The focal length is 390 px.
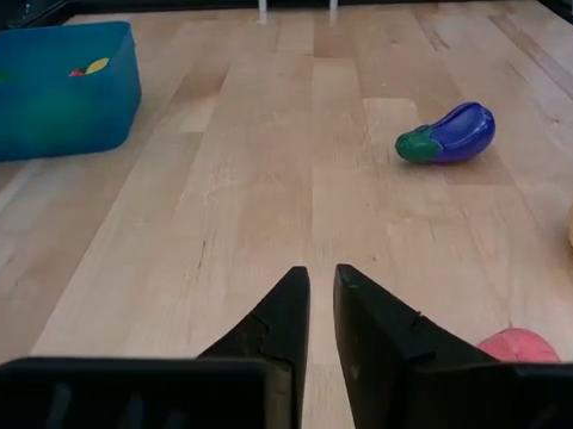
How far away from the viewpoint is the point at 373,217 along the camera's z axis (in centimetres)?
24.8

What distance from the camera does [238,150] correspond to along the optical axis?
30.9 centimetres

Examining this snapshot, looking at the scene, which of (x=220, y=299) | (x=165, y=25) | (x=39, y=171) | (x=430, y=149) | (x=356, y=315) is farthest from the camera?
(x=165, y=25)

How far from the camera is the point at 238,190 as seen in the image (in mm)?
274

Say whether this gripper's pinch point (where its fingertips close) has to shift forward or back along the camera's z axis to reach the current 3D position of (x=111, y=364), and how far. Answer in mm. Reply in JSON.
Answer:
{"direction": "back", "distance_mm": 75}

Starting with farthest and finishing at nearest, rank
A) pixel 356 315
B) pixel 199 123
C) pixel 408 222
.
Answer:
pixel 199 123 > pixel 408 222 > pixel 356 315

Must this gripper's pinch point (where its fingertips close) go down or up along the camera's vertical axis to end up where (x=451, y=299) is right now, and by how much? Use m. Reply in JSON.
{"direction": "down", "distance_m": 0.024}

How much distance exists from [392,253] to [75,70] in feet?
1.105

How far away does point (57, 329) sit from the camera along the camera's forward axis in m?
0.196

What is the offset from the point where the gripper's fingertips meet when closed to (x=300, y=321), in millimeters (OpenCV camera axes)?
(-5, 0, -37)

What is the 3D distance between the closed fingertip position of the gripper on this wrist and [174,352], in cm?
10.9

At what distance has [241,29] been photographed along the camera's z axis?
0.524 metres

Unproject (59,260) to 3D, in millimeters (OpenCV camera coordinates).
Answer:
(-139, 28, 231)

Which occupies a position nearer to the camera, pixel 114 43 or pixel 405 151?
pixel 405 151

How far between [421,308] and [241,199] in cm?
13.4

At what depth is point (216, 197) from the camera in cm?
26.9

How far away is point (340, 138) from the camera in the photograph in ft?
1.039

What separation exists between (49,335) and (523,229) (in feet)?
0.899

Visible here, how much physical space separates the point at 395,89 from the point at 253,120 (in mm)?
144

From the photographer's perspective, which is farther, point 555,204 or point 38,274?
point 555,204

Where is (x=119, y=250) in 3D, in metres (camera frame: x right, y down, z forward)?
(-0.103, 0.022, 0.235)

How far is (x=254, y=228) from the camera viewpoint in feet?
0.803

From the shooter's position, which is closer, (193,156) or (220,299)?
(220,299)

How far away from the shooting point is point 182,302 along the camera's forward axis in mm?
206

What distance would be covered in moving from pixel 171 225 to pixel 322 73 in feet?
0.821

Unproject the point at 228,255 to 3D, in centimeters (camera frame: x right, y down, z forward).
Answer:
(-3.5, 2.5, 23.0)

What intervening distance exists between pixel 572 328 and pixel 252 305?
0.158 metres
